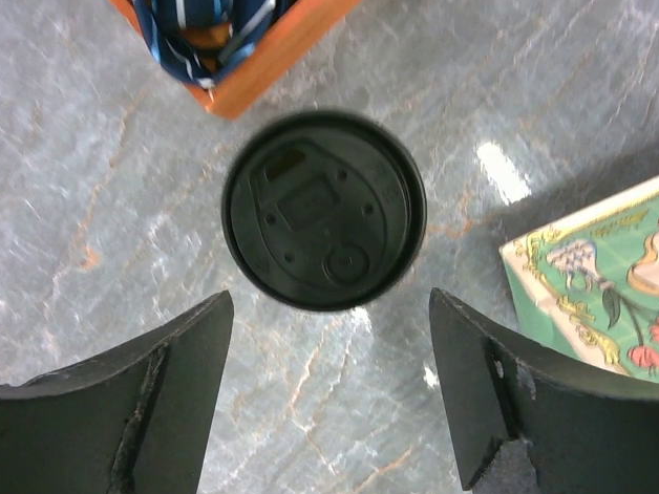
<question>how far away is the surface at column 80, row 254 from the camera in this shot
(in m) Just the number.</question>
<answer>0.291</answer>
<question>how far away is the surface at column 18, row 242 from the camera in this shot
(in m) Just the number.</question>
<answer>0.293</answer>
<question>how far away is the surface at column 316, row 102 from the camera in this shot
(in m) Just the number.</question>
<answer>0.256</answer>
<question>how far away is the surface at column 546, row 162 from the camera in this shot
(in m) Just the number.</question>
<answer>0.251</answer>
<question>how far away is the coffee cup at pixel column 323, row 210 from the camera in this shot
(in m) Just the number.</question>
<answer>0.167</answer>
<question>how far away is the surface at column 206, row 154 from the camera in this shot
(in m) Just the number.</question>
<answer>0.269</answer>
